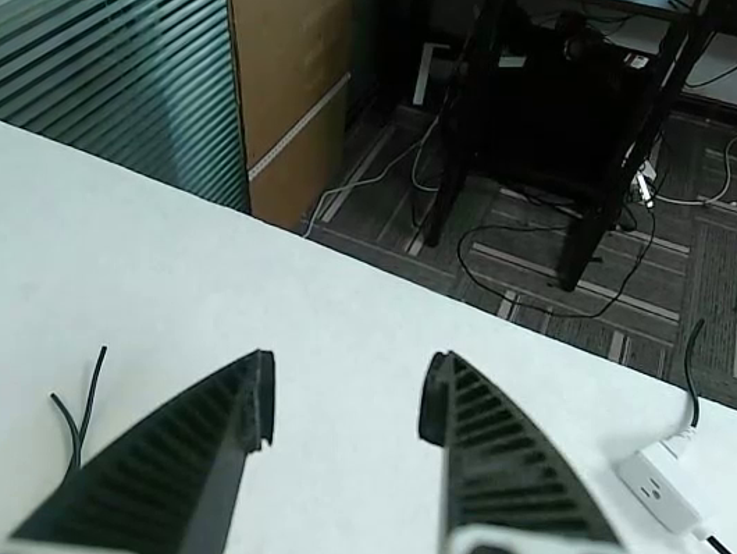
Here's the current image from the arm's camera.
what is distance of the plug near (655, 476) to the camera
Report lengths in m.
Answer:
It's 0.372 m away.
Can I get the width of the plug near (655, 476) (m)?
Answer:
Something like 0.032 m.
